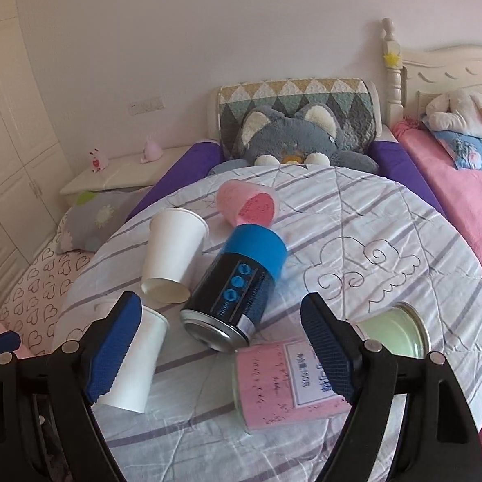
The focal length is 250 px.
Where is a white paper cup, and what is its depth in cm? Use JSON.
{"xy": [178, 232], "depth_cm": 26.3}
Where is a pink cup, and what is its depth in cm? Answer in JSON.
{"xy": [243, 202], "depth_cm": 29.0}
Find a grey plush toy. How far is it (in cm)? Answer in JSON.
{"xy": [270, 137], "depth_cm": 84.9}
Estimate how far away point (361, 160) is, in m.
0.712
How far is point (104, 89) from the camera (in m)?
1.243
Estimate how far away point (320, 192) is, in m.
0.358
